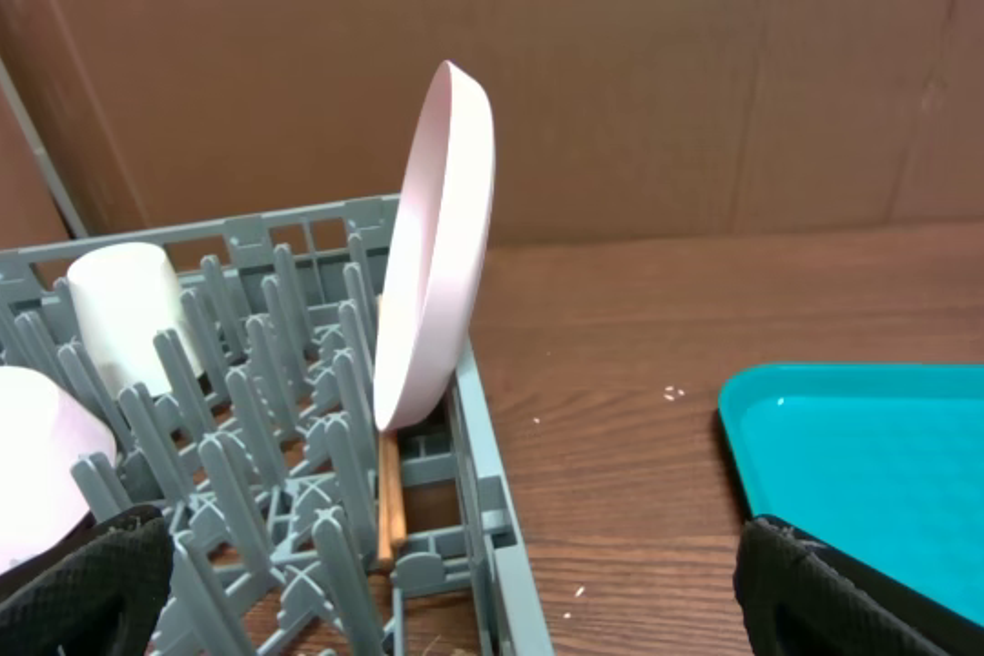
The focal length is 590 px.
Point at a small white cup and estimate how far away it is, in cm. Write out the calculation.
Position in the image: (121, 279)
Endpoints: (113, 247), (152, 393)
Apparent size = sqrt((152 - 113)^2 + (393 - 247)^2) = 151 px
Actual size ≈ 9.8 cm
Depth = focal length * actual size / apparent size = 590 * 9.8 / 151 = 38.3 cm
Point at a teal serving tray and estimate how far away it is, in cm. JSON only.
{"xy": [886, 449], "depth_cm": 31.9}
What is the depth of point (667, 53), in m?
0.51
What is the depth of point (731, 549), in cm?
27.9
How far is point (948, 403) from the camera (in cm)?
34.2
